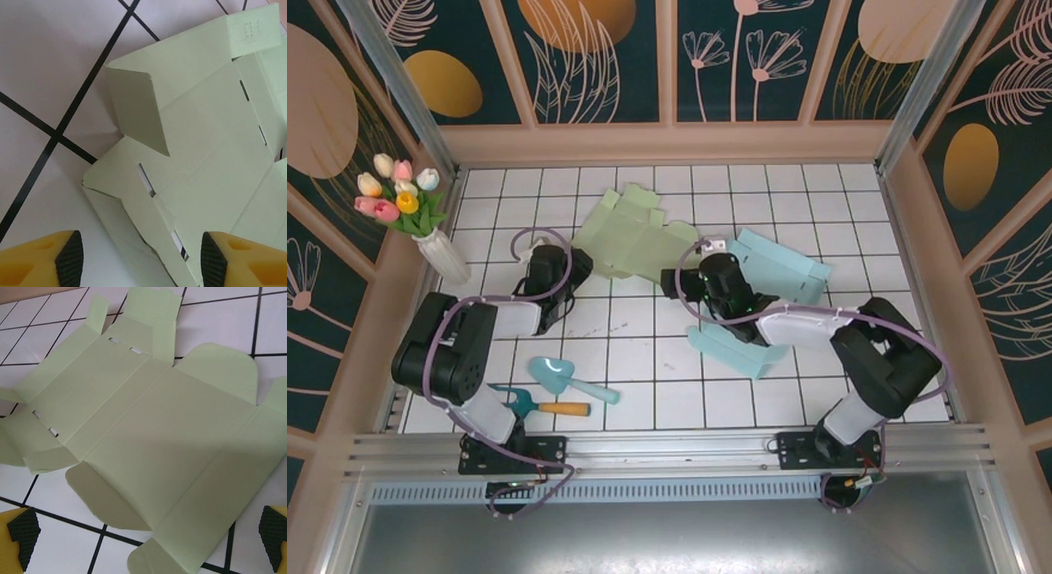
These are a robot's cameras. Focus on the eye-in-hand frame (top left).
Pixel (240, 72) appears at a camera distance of 0.261 m.
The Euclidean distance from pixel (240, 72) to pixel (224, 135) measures 0.074 m.
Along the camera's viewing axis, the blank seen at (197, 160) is 0.196 m out.
